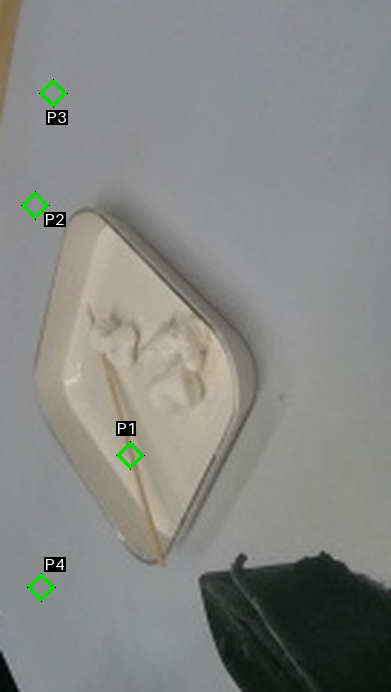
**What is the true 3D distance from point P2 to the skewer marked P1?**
Roughly 0.173 m in a straight line.

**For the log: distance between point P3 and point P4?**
Somewhere around 0.362 m.

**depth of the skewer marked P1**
Roughly 0.347 m.

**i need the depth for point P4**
0.490 m, roughly.

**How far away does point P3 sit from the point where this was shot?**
Roughly 0.361 m.

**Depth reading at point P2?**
0.399 m from the camera.

